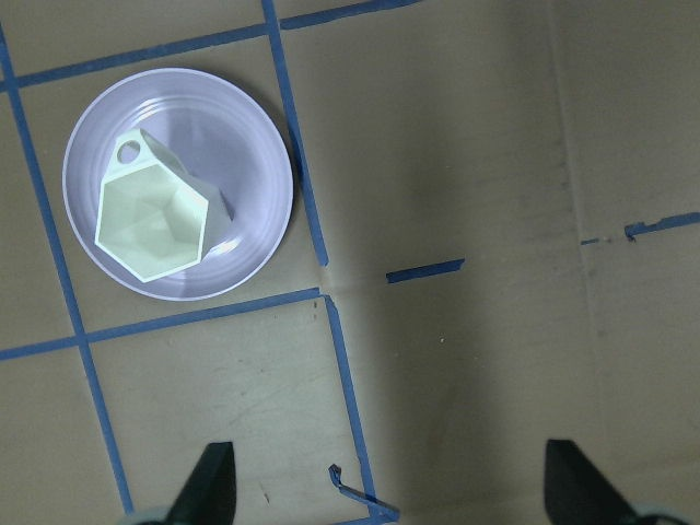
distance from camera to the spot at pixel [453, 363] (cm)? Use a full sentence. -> The camera is separated from the spot at pixel [453, 363] by 48.3 cm.
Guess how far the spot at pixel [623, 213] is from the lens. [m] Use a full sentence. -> The z-distance from the camera to the spot at pixel [623, 213] is 0.462 m.
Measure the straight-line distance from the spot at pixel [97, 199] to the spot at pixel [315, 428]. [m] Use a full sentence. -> distance from the spot at pixel [97, 199] to the spot at pixel [315, 428] is roughly 0.293 m
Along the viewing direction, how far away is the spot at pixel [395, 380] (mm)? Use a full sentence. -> In this image, the depth of the spot at pixel [395, 380] is roughly 485 mm.
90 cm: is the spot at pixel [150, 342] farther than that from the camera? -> no
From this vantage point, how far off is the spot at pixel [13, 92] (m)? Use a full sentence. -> The spot at pixel [13, 92] is at a depth of 0.448 m.
